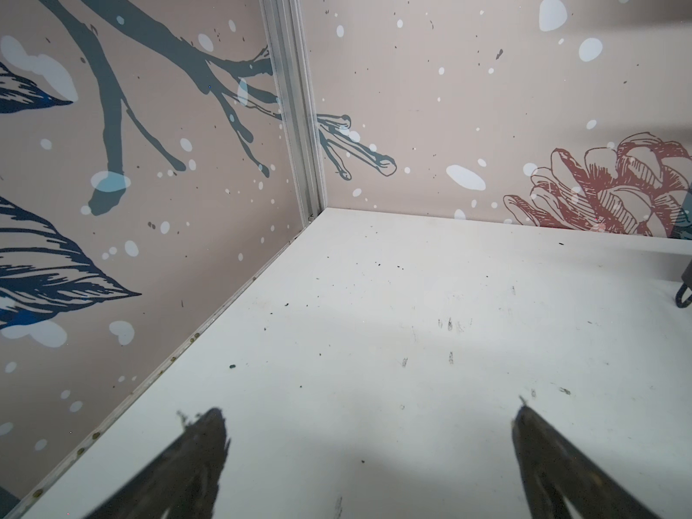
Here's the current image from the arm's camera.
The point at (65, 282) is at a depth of 26.1cm.
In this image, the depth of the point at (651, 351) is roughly 22.5cm.
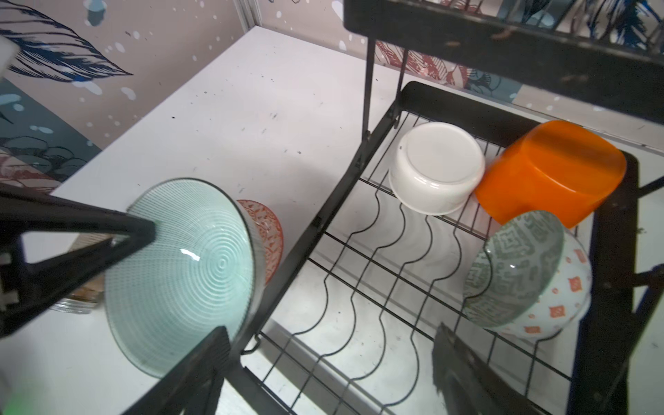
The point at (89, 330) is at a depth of 28.6cm.
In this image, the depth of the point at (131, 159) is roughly 41.3cm.
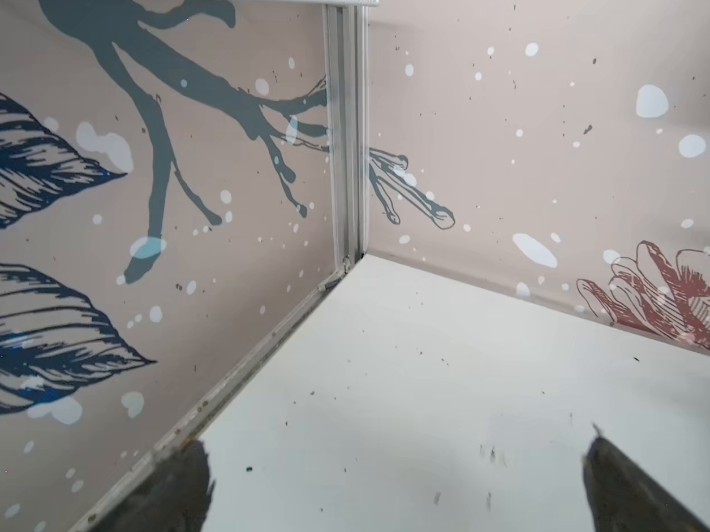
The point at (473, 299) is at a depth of 49.0cm.
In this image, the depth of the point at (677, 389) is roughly 36.8cm.
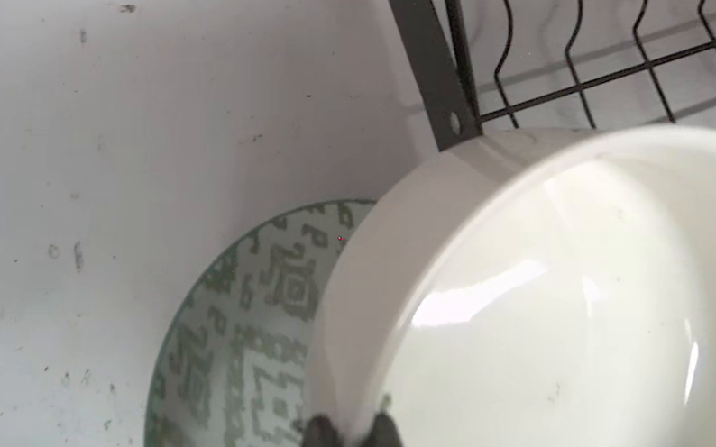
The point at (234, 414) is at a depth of 20.9cm.
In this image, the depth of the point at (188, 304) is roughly 18.7cm.
